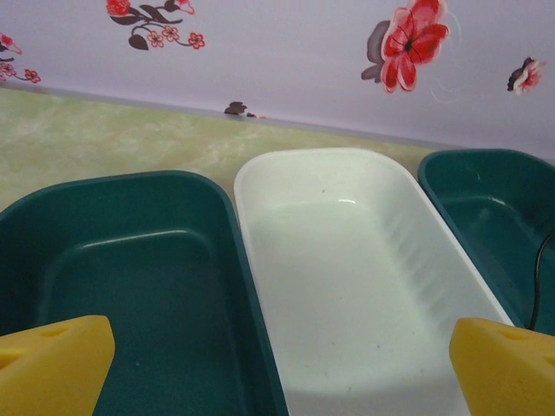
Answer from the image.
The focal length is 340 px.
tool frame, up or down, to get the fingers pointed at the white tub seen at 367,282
Down

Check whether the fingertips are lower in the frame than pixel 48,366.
No

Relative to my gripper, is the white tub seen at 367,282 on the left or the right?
Right

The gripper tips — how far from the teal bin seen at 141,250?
Roughly 23.0 cm

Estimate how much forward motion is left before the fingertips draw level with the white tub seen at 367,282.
Roughly 16.4 cm

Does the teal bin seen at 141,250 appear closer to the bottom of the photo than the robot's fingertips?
No

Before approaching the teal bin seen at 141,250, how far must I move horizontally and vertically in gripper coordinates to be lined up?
Left: 12.1 cm and down: 10.3 cm

